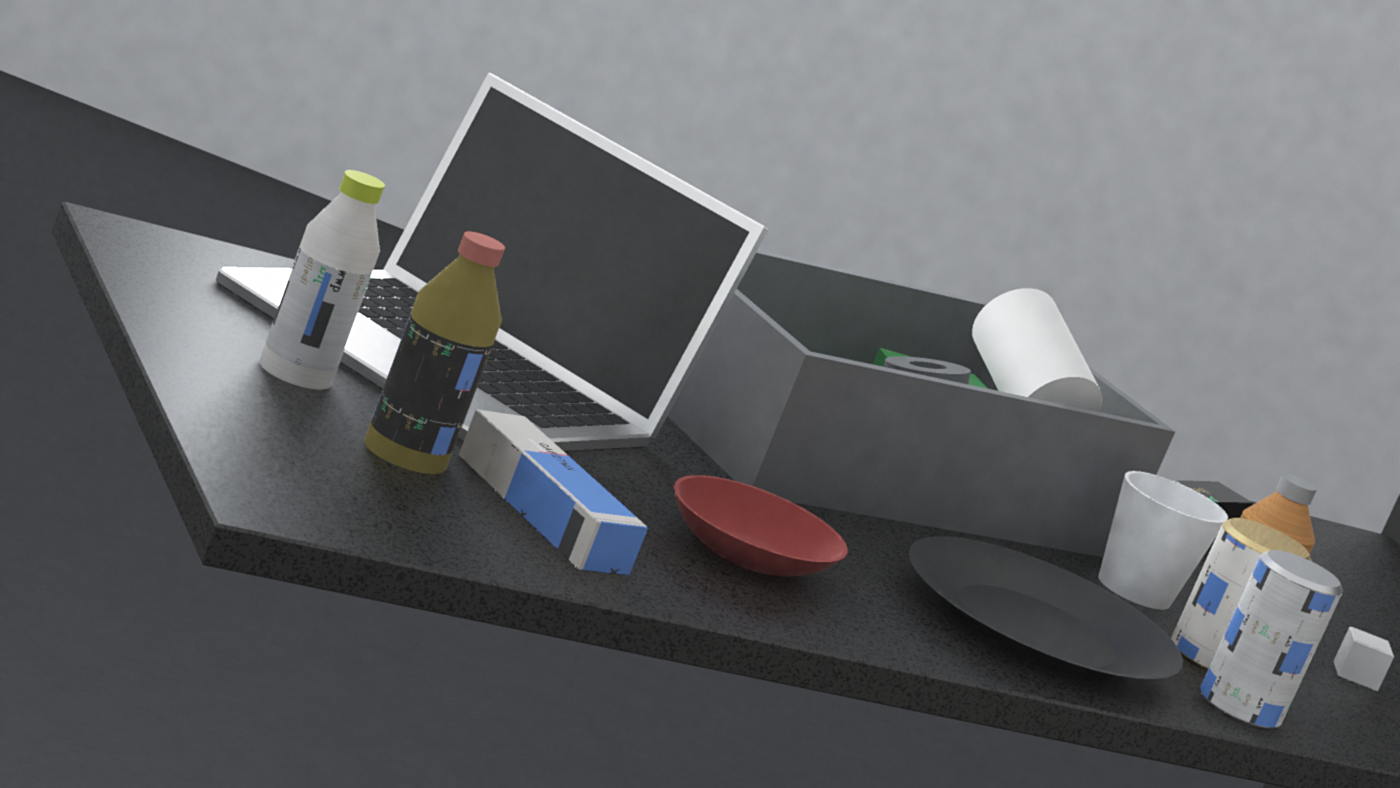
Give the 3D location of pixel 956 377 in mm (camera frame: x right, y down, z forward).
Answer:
(210, -14, 2643)

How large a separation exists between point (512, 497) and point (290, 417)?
0.166m

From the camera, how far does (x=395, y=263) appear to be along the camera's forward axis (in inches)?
104.15

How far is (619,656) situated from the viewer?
13.356 feet

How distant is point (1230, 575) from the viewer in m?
2.478

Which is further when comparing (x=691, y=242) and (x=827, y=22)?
(x=827, y=22)

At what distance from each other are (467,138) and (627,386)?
269 mm

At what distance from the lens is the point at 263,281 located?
2497 mm

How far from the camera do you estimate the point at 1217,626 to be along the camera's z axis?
2.486 meters

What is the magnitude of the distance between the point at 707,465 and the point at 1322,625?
1.596 feet

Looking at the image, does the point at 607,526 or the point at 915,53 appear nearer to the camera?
the point at 607,526

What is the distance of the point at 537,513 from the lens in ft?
7.336

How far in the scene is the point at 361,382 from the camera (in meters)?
2.395

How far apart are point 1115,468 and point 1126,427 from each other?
0.037m

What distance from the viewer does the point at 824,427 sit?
249.6 centimetres

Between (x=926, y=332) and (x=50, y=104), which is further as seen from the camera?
(x=50, y=104)

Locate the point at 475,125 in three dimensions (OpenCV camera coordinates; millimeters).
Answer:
(-183, -219, 2632)
